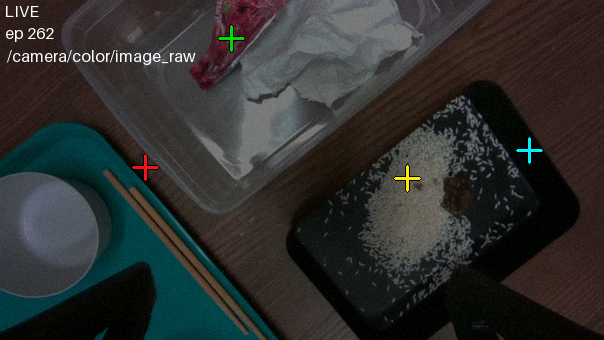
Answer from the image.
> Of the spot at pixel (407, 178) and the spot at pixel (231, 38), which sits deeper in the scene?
The spot at pixel (407, 178)
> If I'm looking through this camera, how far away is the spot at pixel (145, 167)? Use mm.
334 mm
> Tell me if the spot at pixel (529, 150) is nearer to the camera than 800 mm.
Yep
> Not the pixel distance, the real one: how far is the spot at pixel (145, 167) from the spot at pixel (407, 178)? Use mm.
291 mm
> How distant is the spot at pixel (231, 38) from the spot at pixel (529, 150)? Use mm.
331 mm
